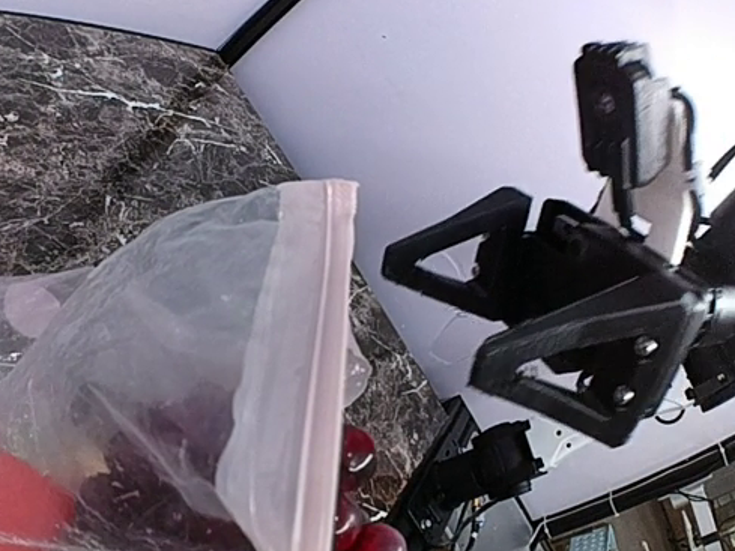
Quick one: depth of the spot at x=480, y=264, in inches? 9.8 in
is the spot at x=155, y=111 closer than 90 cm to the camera Yep
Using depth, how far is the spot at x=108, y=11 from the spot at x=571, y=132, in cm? 67.4 cm
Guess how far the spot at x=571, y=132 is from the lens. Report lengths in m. 0.696 m
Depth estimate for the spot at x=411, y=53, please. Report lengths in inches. 30.1 in
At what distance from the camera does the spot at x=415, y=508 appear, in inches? 21.9 in
